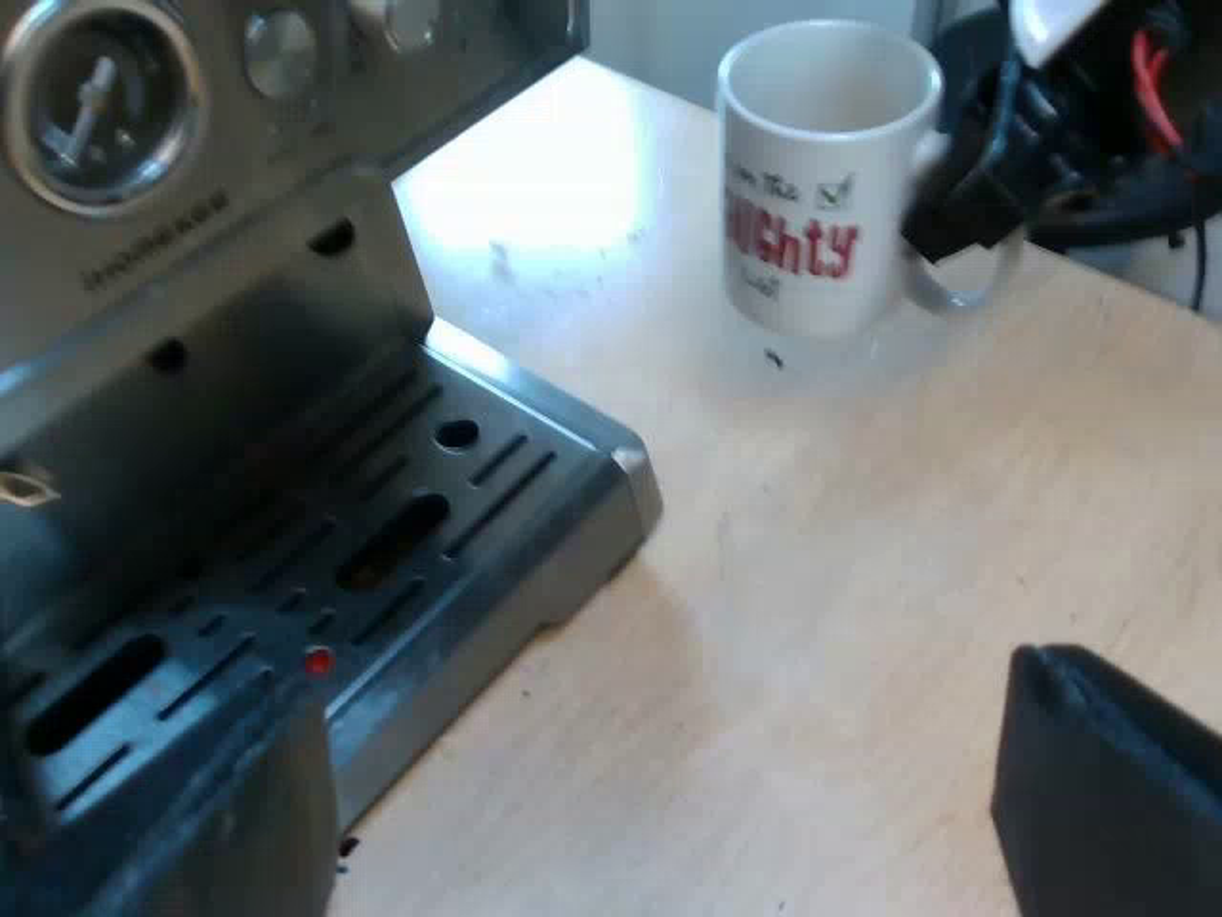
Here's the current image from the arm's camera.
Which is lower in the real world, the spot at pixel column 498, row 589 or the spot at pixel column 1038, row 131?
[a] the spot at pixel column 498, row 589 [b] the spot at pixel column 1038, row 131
[a] the spot at pixel column 498, row 589
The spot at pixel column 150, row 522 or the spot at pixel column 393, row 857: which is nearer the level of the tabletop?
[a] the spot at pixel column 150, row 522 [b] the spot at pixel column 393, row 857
[b] the spot at pixel column 393, row 857
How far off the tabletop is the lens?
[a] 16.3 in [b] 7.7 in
[a] 16.3 in
